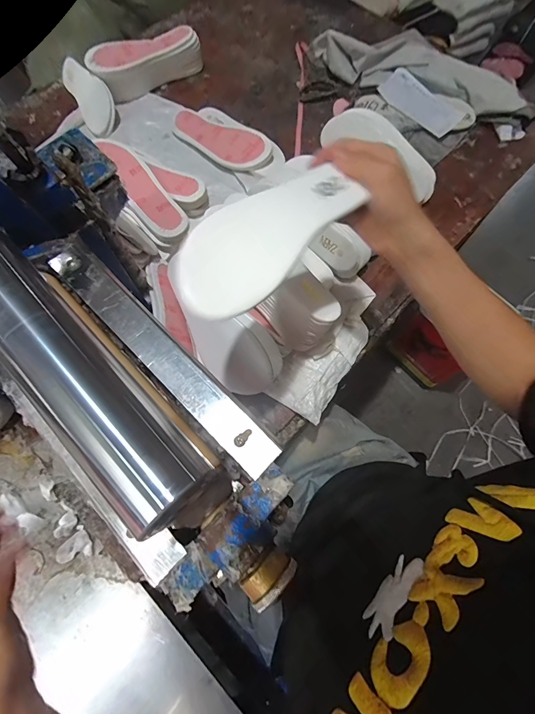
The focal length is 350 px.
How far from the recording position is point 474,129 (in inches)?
28.53

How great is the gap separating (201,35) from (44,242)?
2.748ft

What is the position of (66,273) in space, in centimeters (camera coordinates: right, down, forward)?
(-18.4, -7.7, 31.6)

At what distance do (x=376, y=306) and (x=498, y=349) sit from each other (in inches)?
9.16

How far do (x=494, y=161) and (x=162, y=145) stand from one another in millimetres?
678

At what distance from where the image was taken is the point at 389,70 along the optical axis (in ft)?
2.464

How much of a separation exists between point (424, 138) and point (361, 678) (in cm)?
85.5

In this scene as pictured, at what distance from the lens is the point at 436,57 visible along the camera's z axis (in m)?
0.734

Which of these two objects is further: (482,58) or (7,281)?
(482,58)

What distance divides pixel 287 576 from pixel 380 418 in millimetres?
1173

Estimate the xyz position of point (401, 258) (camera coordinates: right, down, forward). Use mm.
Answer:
(141, -103, 362)

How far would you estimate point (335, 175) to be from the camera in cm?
33.5

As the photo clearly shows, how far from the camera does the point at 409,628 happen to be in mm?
223

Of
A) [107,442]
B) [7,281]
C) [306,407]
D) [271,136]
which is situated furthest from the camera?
[271,136]

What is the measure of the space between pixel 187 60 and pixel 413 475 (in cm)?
92.9

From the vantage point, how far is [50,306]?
0.235m

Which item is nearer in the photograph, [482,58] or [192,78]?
[192,78]

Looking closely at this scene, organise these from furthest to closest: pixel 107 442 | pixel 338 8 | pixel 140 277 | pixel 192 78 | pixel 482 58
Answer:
pixel 482 58 → pixel 338 8 → pixel 192 78 → pixel 140 277 → pixel 107 442

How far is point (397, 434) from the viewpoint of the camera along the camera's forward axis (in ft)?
4.290

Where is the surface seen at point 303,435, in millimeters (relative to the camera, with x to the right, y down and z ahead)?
(64, 142, 621)

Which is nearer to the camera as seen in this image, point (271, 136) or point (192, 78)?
point (271, 136)

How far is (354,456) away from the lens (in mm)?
594

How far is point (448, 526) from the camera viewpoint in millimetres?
266
